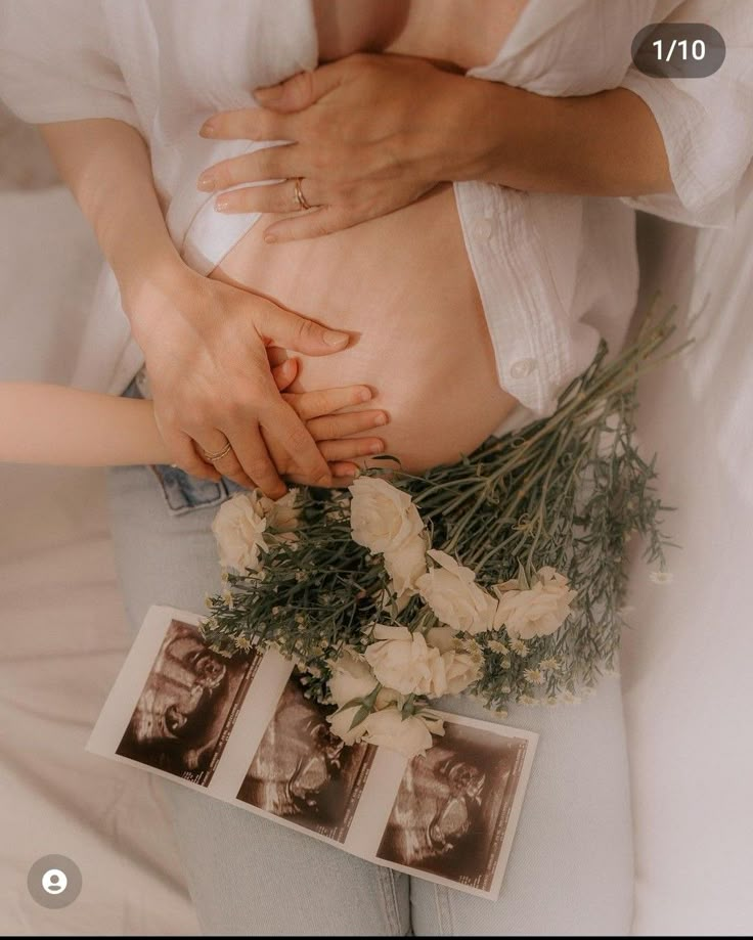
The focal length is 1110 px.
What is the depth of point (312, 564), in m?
0.699
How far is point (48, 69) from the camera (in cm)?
65.5
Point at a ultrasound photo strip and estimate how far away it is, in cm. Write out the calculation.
Position in the image: (308, 763)
Opposite edges: (115, 683), (514, 834)
Apparent size = sqrt((514 - 115)^2 + (834 - 683)^2) = 427 px
True size: about 28.2 cm
Distance = focal length * true size / apparent size = 1110 * 28.2 / 427 = 73.3 cm
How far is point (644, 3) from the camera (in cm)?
64.1
